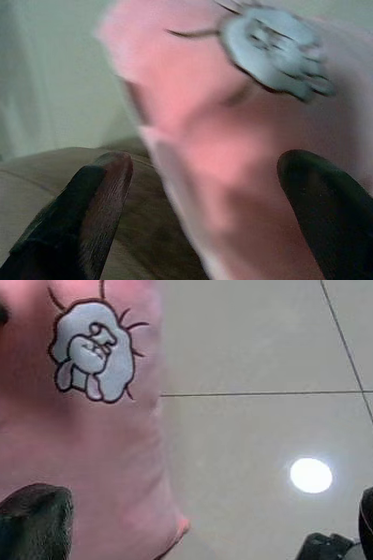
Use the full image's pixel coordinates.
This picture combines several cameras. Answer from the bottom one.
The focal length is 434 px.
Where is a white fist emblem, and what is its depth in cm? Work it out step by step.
Pixel: (92, 350)
Opposite edges: (83, 392), (107, 302)
Apparent size = sqrt((107 - 83)**2 + (392 - 302)**2) = 93 px
Physical size ~ 7.4 cm
Depth = focal length * physical size / apparent size = 434 * 7.4 / 93 = 34.5 cm
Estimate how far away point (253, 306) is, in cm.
85.8
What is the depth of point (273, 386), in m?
0.732
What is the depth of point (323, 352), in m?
0.779
